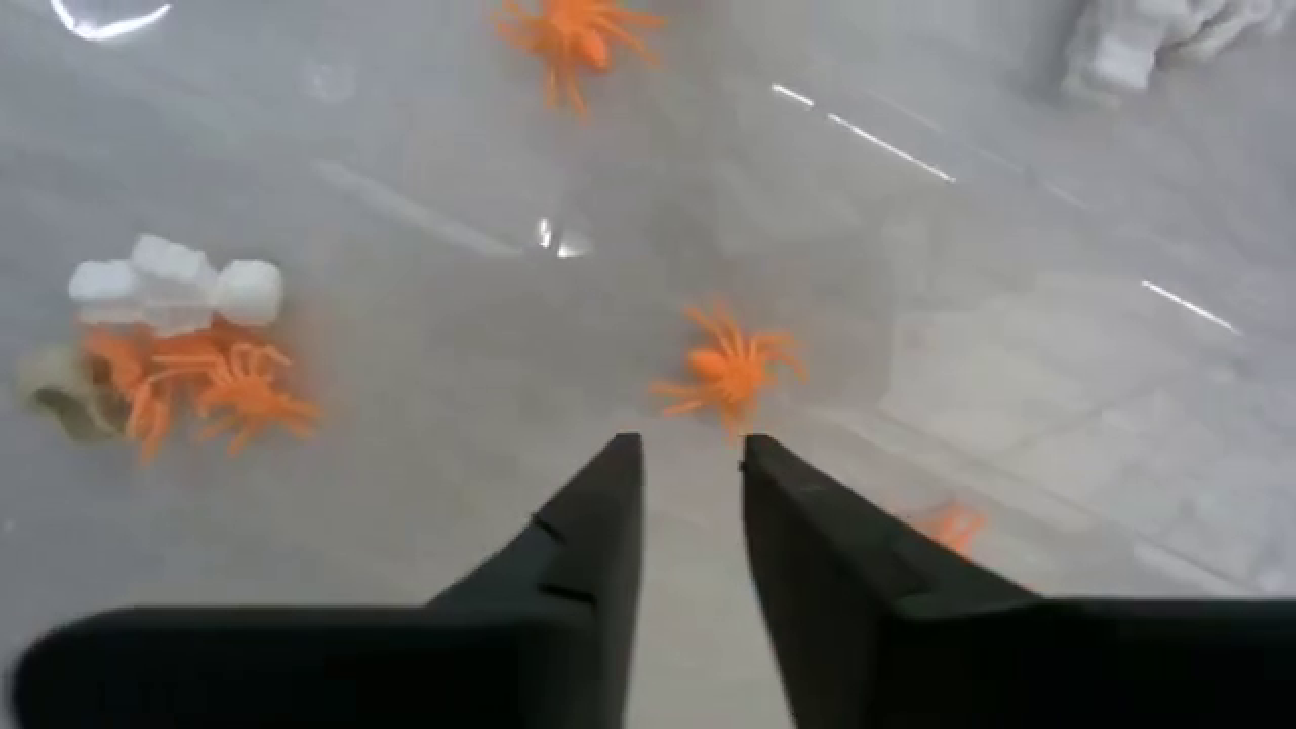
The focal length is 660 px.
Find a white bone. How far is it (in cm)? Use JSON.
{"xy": [173, 288], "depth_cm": 12.9}
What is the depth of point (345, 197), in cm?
14.0
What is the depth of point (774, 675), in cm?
17.0
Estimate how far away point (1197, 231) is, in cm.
14.3
